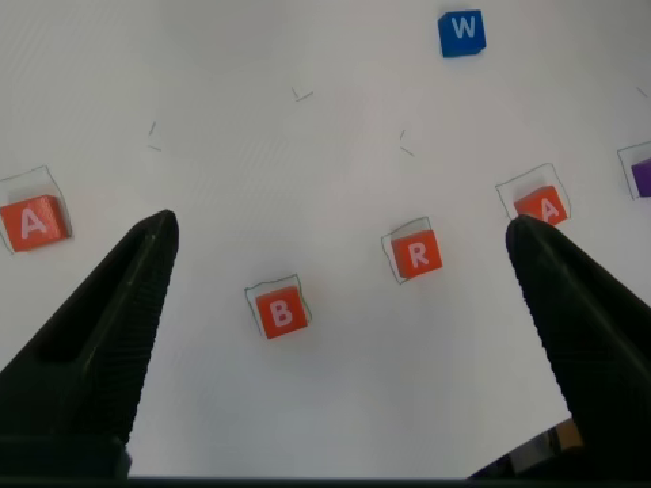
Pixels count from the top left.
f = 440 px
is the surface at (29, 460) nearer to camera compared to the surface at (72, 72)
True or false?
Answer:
true
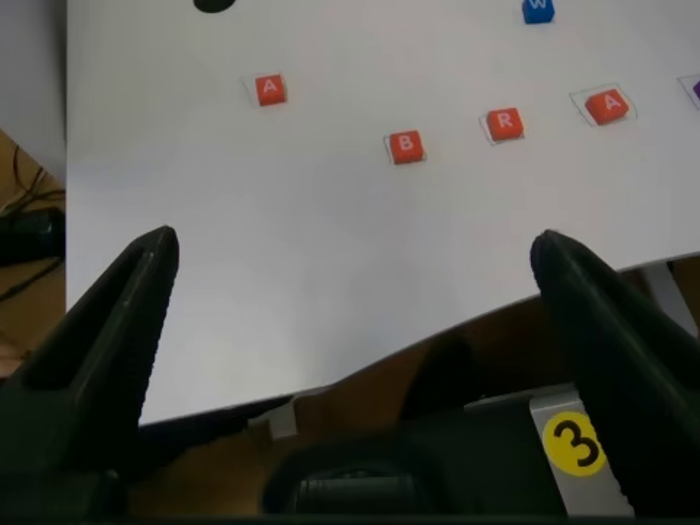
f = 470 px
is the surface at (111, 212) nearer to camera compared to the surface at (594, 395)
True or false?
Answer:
false
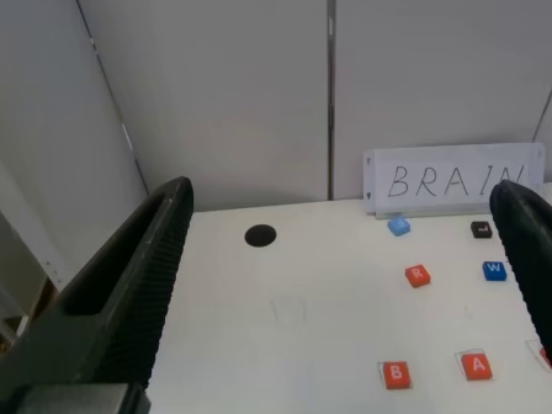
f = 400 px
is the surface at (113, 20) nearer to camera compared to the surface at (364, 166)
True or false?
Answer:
true
